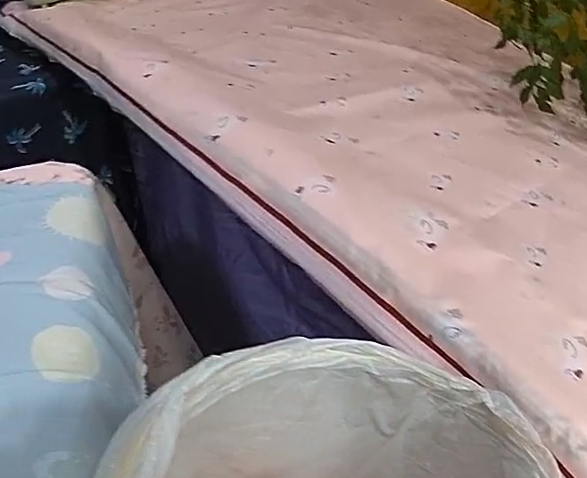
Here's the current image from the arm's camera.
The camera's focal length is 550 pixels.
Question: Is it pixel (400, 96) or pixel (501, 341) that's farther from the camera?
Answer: Pixel (400, 96), by depth.

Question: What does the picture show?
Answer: It shows a pink patterned fabric surface beside blue and dark printed fabrics, with a pale lined bin in front and green leaves in the corner.

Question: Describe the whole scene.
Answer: A large flat surface covered in pink patterned fabric with a dark red edge fills much of the view, with green leaves at the top right. To the left are a light blue fabric with pale round shapes and a dark fabric with a blue palm tree print. A round, pale, open container that looks lined with a plastic bag is at the bottom.

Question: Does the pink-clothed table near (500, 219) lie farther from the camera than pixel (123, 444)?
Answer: Yes

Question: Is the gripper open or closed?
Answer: No gripper is visible in the photo, so I can't tell.

